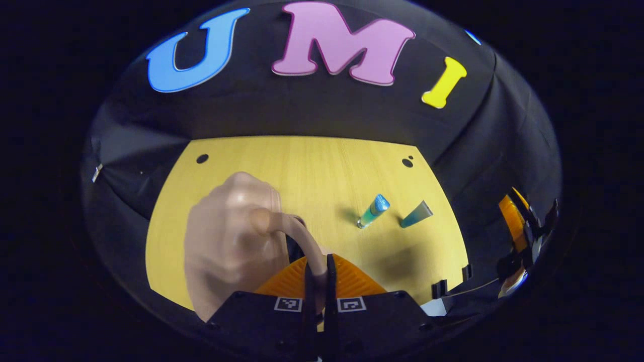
[request] Estimate the camera's range to the blue-green bottle at (373, 211). Use m. Answer in JSON.
[reply] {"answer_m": 0.325}
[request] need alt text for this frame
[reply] Fisheye gripper view of a blurred hand and two small blue-green containers, with the letters U, M and I on a black backdrop.
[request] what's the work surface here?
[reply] Light yellow wood-look tabletop
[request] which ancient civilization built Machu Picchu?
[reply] The Inca built it in the 15th century, in what is now Peru.
[request] Okay, the teal tube at (416, 214) versus the surface at (355, 154): which one's closer to the camera? Answer in JSON.
[reply] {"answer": "teal tube at (416, 214)"}
[request] Tell me the distance between the wooden table at (312, 166) and the teal tube at (416, 214). Use m. Answer in JSON.
[reply] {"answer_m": 0.366}
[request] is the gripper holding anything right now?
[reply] Doesn't look like it, but a blurry hand is right by the jaws
